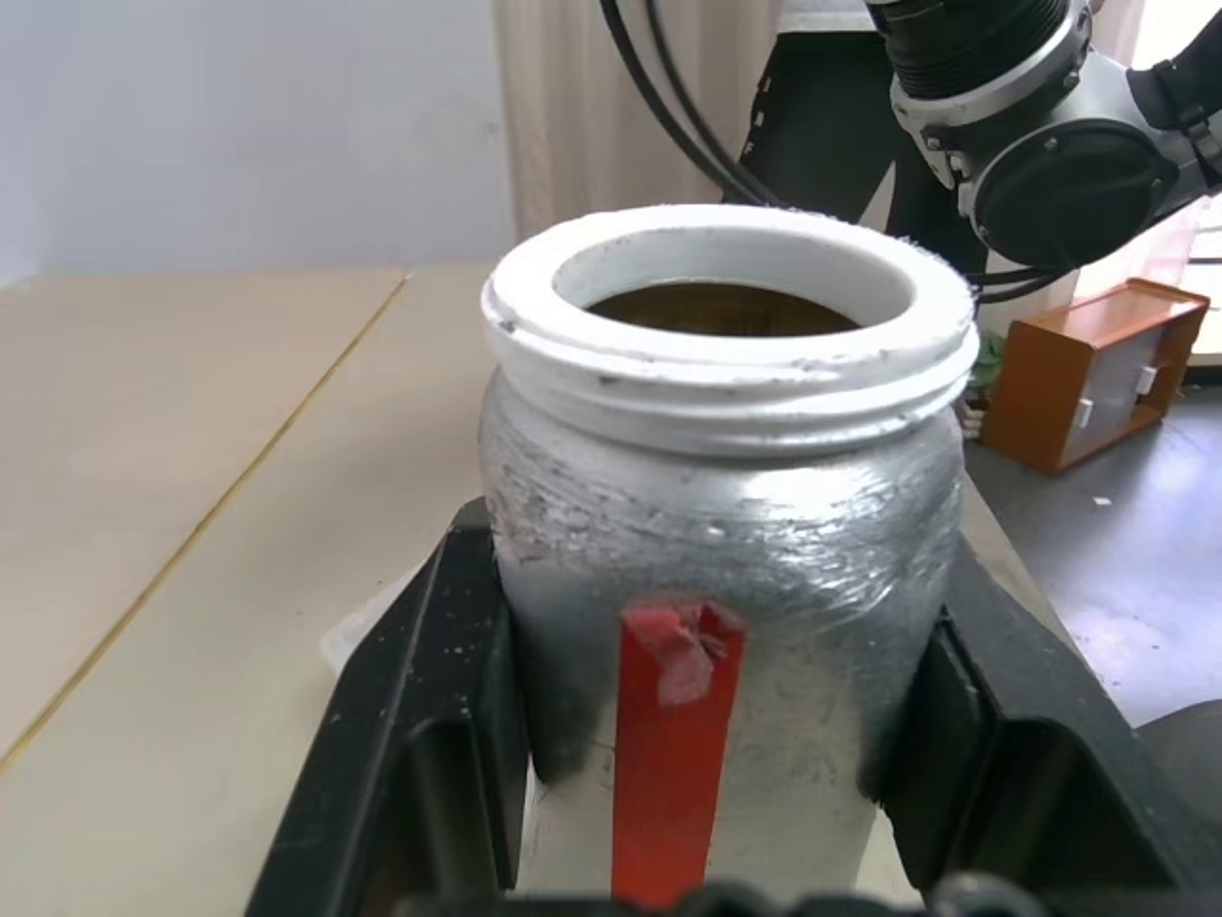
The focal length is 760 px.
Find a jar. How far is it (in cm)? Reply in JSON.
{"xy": [766, 472], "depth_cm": 5.5}
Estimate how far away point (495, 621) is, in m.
0.07
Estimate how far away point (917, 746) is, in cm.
7.0
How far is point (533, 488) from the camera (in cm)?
6.0
